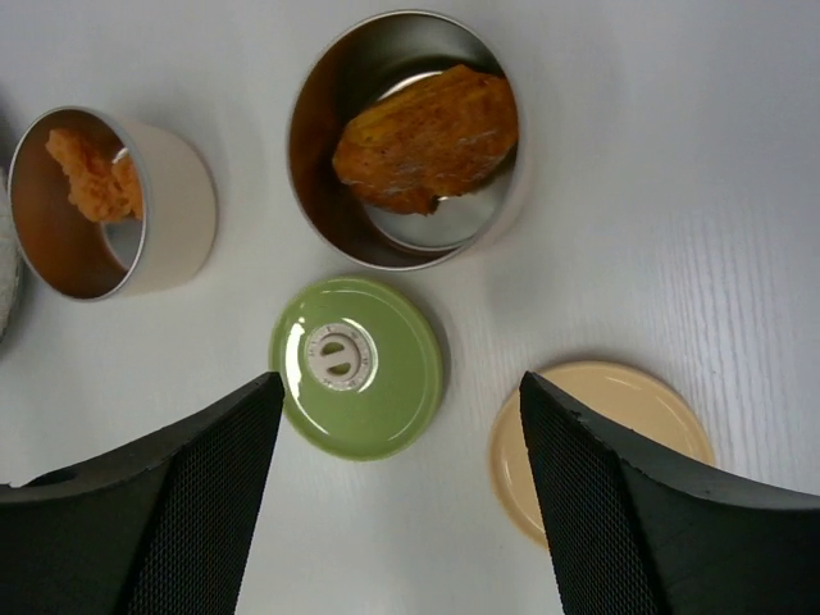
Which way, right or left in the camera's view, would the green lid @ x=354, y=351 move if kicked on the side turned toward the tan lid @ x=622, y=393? Left
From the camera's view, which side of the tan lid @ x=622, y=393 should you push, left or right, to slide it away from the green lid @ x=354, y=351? Left
